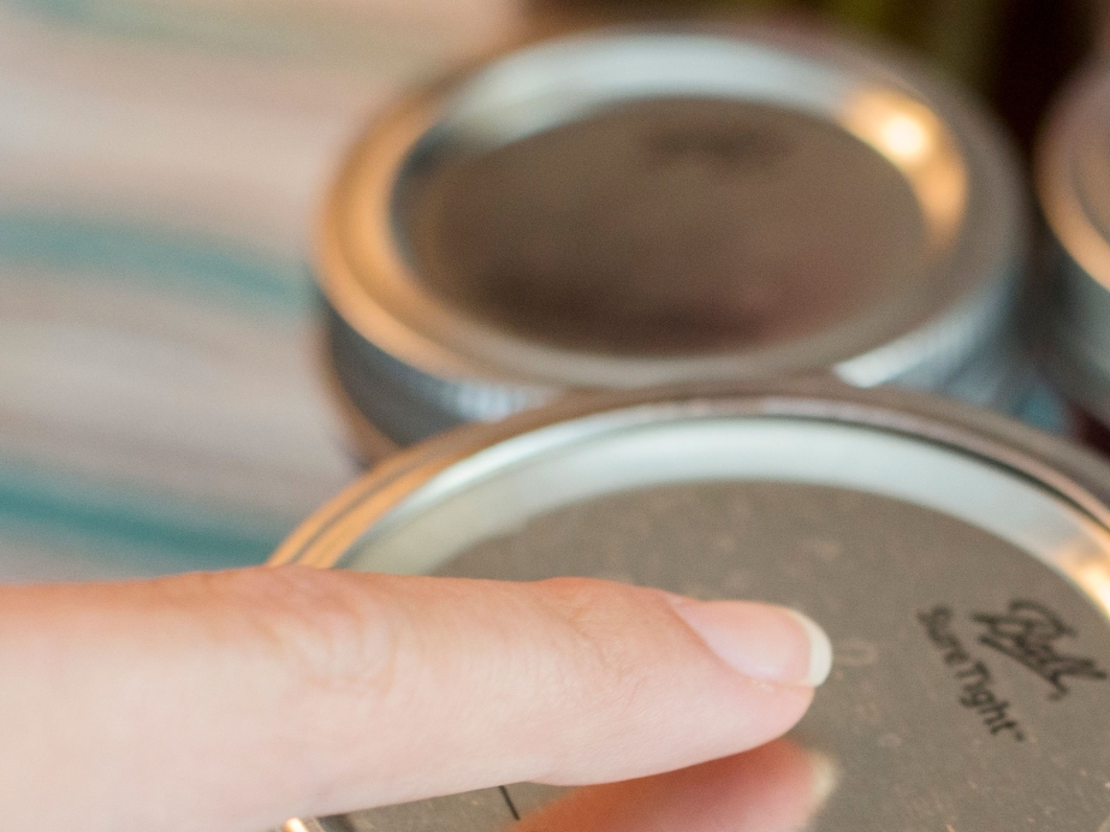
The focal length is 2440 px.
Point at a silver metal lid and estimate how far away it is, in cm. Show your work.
Position in the image: (668, 225)
Edges: (315, 254), (1020, 202)
Size in the image = √((1020 - 315)² + (254 - 202)²) = 707 px
Physical size ≈ 7.1 cm
Depth = focal length × physical size / size in the image = 2440 × 7.1 / 707 = 24.5 cm
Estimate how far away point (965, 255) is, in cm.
23.6
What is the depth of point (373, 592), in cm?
16.4
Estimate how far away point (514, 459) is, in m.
0.204
